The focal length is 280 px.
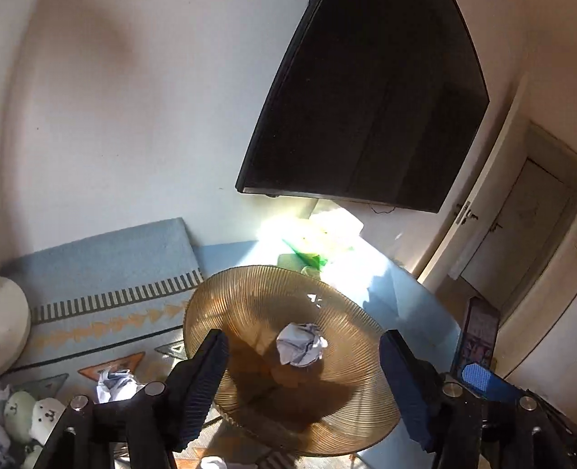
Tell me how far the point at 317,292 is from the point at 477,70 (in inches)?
32.57

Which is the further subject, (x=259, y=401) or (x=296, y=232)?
(x=296, y=232)

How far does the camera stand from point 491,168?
135.3 cm

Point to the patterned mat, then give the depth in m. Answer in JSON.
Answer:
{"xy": [115, 285], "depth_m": 0.334}

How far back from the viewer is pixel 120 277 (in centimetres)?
34.6

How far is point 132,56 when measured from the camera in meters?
0.247

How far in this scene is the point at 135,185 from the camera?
1.160 ft

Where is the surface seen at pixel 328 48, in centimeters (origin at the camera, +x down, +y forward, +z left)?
(-24.3, 30.0, -4.8)

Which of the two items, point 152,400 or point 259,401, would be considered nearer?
point 152,400

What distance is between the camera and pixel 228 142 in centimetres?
41.9

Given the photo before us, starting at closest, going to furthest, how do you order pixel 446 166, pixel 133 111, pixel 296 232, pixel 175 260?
pixel 133 111 → pixel 175 260 → pixel 296 232 → pixel 446 166

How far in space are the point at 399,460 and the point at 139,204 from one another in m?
0.502

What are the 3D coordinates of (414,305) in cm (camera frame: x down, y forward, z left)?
(14.3, 52.4, -26.2)

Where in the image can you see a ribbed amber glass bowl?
(260,303)

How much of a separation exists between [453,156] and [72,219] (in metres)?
1.048

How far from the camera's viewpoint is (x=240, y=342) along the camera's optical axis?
34.0cm

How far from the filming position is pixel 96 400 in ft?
0.634

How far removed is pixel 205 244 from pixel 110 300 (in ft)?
0.736

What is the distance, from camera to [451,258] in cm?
195.3
